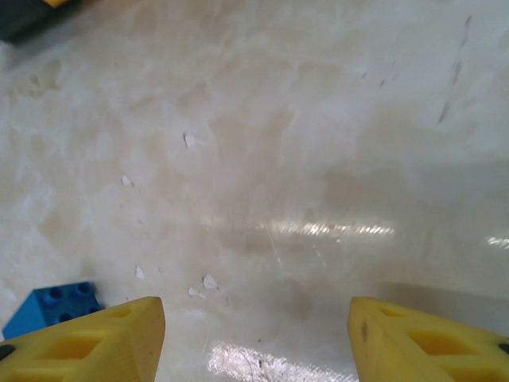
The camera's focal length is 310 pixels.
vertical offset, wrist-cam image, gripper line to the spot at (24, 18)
8.8 cm up
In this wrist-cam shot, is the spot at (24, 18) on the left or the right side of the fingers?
left
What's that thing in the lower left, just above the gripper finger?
A blue toy building brick
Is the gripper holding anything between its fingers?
No, nothing
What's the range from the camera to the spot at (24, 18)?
about 20.7 cm
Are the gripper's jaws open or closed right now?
Open
